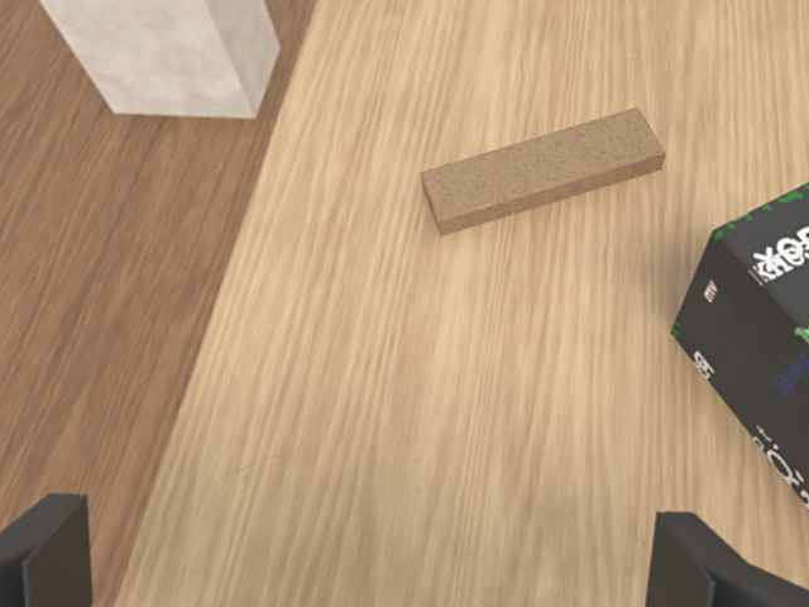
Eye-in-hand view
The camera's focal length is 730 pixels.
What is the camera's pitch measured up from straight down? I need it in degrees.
roughly 30°
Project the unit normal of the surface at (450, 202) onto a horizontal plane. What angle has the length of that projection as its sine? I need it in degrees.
roughly 0°
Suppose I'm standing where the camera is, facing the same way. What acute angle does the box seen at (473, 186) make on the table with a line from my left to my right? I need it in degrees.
roughly 15°
